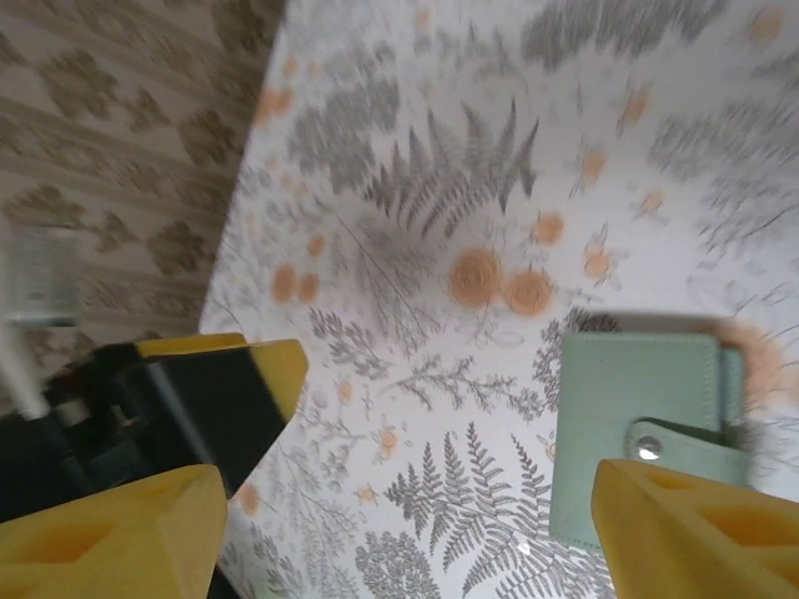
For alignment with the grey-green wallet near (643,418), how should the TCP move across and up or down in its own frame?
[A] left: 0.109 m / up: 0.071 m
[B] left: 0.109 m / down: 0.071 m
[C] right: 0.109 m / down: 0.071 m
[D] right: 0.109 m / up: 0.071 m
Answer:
C
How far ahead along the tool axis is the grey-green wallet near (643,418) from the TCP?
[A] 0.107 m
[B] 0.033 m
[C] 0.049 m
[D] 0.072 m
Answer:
A
